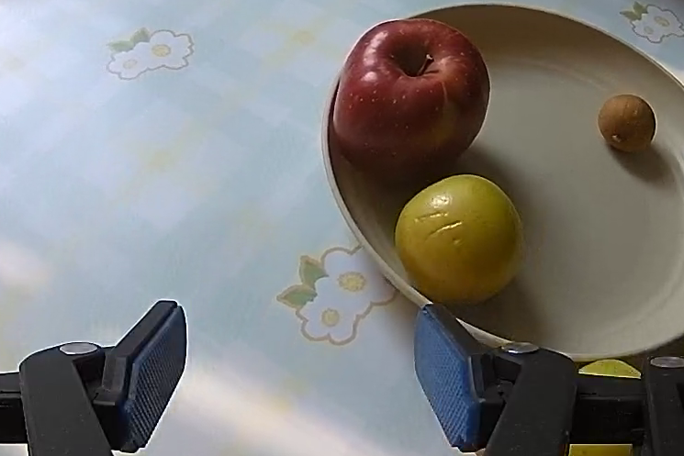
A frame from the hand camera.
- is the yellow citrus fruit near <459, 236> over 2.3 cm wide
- yes
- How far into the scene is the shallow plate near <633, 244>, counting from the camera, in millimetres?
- about 273 mm
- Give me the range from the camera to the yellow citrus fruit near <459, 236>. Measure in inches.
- about 8.9 in
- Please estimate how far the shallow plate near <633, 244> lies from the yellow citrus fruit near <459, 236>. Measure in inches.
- about 4.1 in
